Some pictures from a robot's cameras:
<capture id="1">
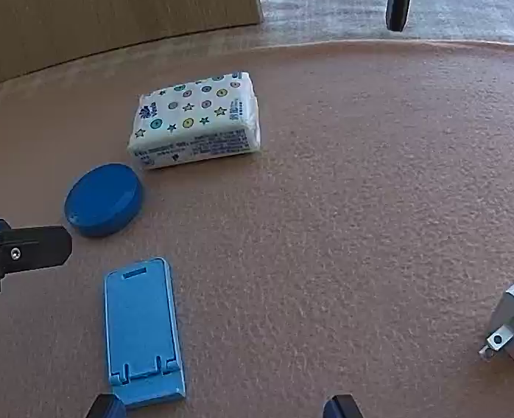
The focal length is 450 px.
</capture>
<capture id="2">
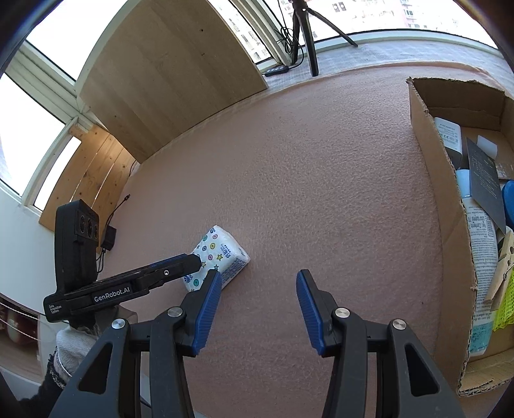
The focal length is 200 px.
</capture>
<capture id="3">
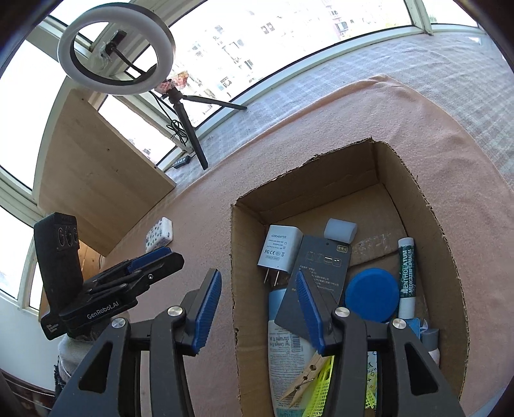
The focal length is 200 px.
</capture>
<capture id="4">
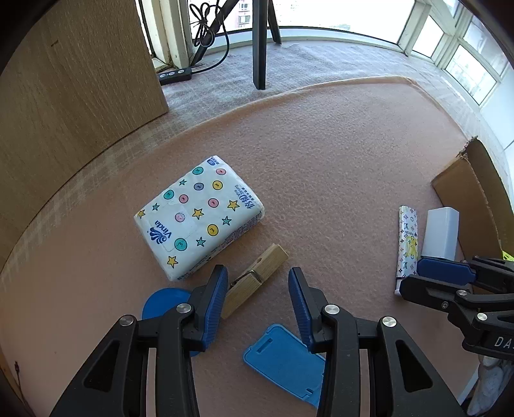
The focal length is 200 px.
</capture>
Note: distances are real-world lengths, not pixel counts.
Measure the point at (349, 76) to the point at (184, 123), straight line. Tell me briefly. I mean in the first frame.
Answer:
Roughly 12.1 cm in a straight line.
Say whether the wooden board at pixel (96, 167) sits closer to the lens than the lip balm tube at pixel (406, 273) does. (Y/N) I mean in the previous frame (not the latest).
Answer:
N
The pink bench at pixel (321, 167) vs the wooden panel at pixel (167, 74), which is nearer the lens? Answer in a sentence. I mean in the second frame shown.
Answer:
The closer one is the pink bench.
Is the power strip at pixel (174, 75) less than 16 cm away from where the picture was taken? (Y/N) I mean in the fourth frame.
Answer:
N
